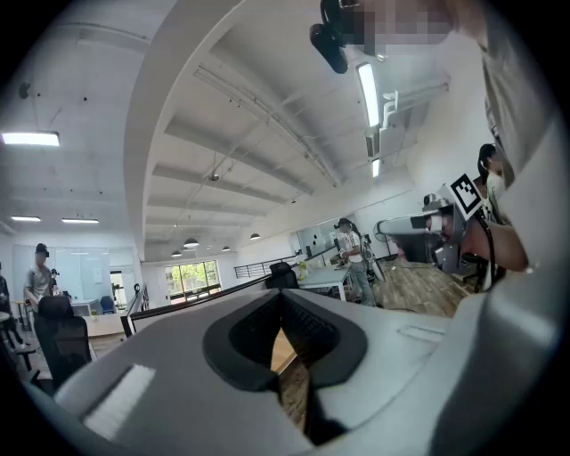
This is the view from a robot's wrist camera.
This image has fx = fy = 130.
[request] How much is the distance from the surface at (346, 161) to the surface at (378, 158) in feet? No need to be exact.
[reply] 4
[request] distance from camera to the surface at (346, 161) in feet? No need to be exact.
[reply] 13
[request] What's the camera's distance to the surface at (166, 289) in feet? No need to be exact.
[reply] 18
[request] what is distance of the surface at (225, 145) to the camera
Answer in feet. No need to be exact.
[reply] 8
[request] how far away is the surface at (194, 165) from the surface at (166, 289)
Answer in feet. No need to be exact.
[reply] 22
